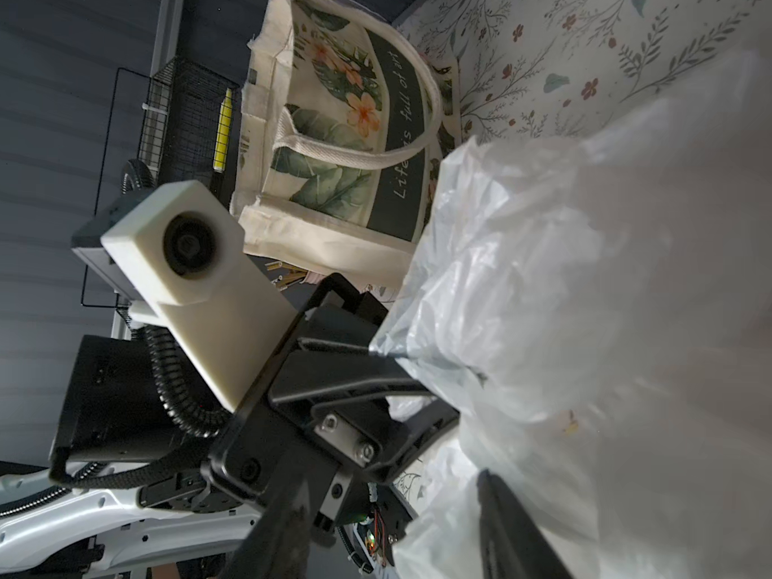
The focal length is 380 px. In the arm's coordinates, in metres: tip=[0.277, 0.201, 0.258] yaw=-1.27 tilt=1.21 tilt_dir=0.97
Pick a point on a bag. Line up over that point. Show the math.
Bag: pixel (345, 140)
Where the gripper would land: (763, 456)
Gap right in the picture: about -0.189 m
Gap up in the picture: about 0.259 m
Picture right, in the arm's axes = (cos(yaw), sin(yaw)) = (cos(-1.27), sin(-1.27)) = (0.296, -0.955)
Picture up, in the arm's axes = (-sin(yaw), cos(yaw)) = (0.955, 0.296)
Move = gap right * picture right + gap up * picture up = -0.189 * (0.296, -0.955) + 0.259 * (0.955, 0.296) = (0.191, 0.257) m
Goal = tip + move = (0.277, 0.201) + (0.191, 0.257) = (0.468, 0.458) m
Distance to move = sqrt(0.191^2 + 0.257^2) = 0.320 m
Already lined up (within 0.02 m)? 0.320 >= 0.02, so no
